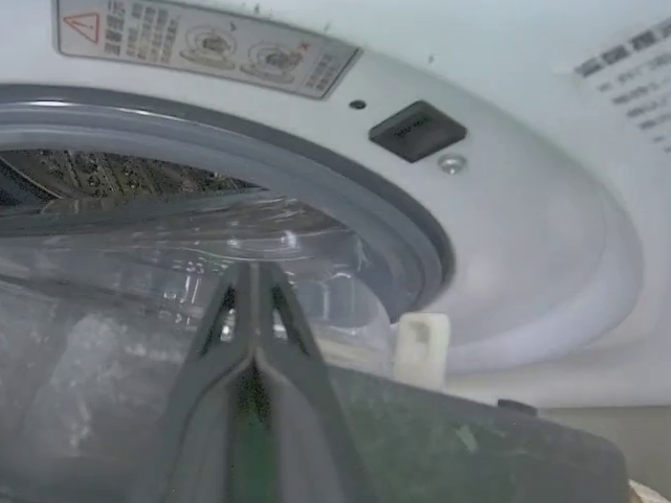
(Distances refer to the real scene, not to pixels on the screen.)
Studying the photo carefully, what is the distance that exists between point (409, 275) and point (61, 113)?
0.178 meters

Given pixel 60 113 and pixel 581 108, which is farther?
pixel 60 113

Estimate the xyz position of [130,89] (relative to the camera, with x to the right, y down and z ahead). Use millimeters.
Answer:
(-64, -52, 153)

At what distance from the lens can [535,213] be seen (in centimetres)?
21.8

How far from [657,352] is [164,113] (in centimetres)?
32.1

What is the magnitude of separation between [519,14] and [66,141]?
0.487 ft

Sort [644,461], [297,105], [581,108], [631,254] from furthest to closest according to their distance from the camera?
[644,461], [631,254], [297,105], [581,108]

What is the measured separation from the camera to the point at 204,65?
143mm

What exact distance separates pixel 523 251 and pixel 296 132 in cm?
13.3

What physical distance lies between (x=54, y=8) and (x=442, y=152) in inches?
4.95

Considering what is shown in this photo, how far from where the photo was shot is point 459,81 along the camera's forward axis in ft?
0.403

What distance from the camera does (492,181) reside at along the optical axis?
19.7 cm

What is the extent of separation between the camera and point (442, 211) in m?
0.222

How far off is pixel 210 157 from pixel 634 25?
0.421 ft

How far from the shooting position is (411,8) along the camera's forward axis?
10.3 cm

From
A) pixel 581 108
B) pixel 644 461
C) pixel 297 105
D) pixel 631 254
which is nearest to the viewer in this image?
pixel 581 108

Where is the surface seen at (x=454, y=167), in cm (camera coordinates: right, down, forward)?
(4.1, -3.0, 19.0)

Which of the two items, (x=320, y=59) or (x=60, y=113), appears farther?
(x=60, y=113)

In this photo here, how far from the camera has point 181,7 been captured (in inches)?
4.82

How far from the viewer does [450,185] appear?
202 millimetres

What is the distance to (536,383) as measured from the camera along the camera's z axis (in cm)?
43.3

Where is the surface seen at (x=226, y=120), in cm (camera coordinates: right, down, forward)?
(-3.8, -4.6, 17.5)

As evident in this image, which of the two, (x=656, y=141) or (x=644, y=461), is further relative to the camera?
(x=644, y=461)
